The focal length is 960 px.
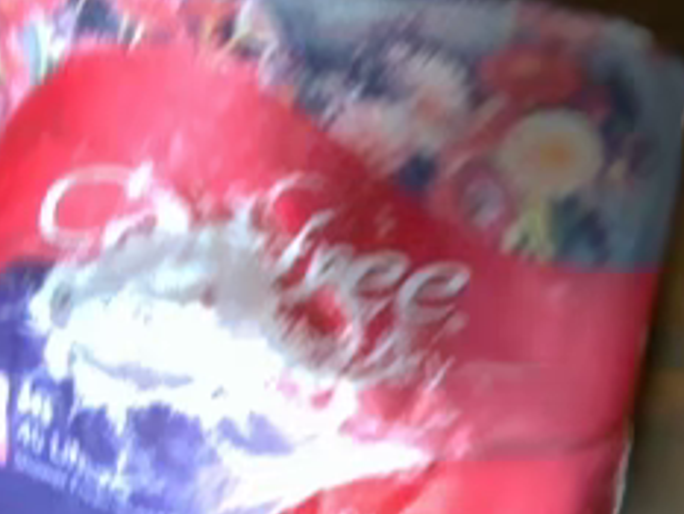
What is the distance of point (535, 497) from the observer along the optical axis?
0.15 meters

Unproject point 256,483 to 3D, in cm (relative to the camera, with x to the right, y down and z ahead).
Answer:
(-1.4, 3.6, 15.5)

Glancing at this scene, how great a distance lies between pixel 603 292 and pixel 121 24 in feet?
0.31

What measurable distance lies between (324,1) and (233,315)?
56 millimetres

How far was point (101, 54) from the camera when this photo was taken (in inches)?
6.62

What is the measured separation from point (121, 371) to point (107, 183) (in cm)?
3.2

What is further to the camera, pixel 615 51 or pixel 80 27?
pixel 80 27

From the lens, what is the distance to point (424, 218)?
0.15 metres

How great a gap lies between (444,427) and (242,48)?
0.07m

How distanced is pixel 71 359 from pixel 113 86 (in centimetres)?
4.8

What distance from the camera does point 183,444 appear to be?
0.16 m

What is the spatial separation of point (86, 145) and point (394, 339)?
6.4cm

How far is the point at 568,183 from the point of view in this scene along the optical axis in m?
0.15

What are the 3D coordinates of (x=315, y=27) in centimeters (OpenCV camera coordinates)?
(-0.4, -3.9, 16.0)

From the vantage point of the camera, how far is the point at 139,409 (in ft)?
0.52

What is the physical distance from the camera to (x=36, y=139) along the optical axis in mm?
170

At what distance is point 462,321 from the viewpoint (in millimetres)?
149

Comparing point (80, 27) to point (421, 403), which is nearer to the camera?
point (421, 403)

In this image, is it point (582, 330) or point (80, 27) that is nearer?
point (582, 330)

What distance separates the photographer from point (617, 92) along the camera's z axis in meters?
0.15

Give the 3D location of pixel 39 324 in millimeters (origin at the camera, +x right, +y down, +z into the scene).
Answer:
(-53, 12, 166)
